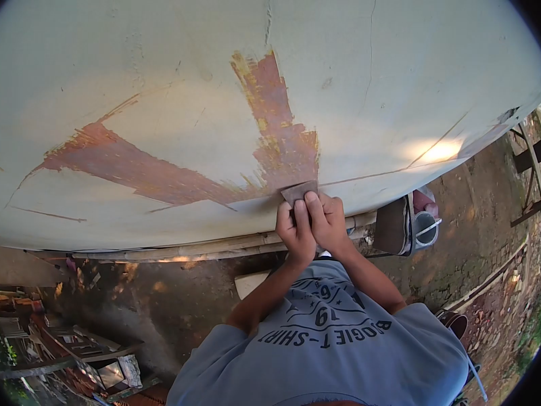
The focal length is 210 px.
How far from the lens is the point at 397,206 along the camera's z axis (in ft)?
2.637

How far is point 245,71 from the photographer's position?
9.3cm

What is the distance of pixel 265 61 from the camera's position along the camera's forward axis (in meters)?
0.087

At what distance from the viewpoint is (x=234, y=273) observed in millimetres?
1750

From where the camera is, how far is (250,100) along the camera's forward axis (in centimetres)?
11.7

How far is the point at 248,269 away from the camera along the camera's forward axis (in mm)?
1792

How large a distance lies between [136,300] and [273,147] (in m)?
2.457

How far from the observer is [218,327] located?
0.367 metres

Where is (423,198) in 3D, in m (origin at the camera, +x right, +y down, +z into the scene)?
(0.999, -0.019, 1.083)

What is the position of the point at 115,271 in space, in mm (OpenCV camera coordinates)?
(-1847, 844, 1896)

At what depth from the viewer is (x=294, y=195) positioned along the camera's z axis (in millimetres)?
329

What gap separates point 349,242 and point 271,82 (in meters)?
0.320

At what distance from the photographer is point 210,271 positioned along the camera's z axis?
1.740 meters

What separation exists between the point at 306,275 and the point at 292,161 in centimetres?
39.3

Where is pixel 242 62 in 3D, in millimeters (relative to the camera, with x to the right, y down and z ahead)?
(-13, -69, 85)
